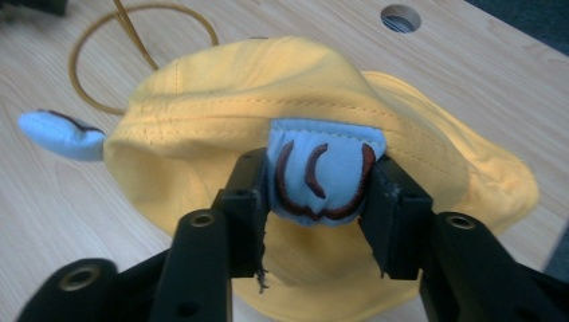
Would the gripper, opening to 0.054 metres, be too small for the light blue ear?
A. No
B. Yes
A
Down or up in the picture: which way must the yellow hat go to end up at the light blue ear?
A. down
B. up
A
